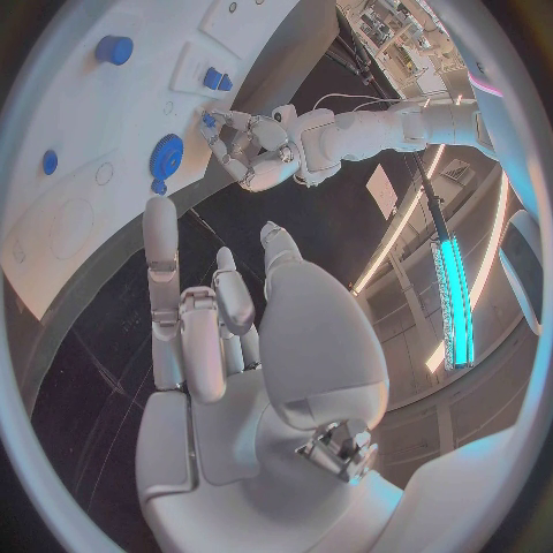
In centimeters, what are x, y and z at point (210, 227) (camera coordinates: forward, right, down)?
(93.5, -39.0, -25.0)

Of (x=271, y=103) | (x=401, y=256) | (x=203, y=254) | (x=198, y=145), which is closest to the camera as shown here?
(x=198, y=145)

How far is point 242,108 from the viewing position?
0.28 m

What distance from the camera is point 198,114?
18.4 centimetres

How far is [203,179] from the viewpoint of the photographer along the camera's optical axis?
1.182 feet

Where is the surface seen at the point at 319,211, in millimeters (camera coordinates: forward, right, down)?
(940, 316, -334)

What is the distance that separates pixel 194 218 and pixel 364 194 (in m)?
1.16

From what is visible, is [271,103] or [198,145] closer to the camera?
[198,145]

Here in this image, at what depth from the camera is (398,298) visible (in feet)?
6.66

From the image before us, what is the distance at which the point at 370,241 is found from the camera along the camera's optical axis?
3.313ft

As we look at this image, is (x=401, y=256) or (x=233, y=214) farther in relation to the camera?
(x=401, y=256)

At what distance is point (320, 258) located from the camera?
1033 millimetres

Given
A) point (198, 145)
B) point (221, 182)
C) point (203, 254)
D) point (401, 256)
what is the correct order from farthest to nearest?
point (401, 256)
point (203, 254)
point (221, 182)
point (198, 145)

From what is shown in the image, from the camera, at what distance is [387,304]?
7.207 feet

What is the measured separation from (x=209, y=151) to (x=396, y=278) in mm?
2928

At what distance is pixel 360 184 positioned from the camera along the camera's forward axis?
0.89 m

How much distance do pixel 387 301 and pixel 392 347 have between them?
634 mm

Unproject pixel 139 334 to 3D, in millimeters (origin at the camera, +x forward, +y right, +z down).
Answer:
(548, -607, 219)

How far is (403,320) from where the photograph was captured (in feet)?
6.17

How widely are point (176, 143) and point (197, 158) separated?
4.19 inches

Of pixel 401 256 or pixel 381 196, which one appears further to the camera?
pixel 401 256

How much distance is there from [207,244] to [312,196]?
70.7cm

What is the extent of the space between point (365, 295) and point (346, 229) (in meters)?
2.18
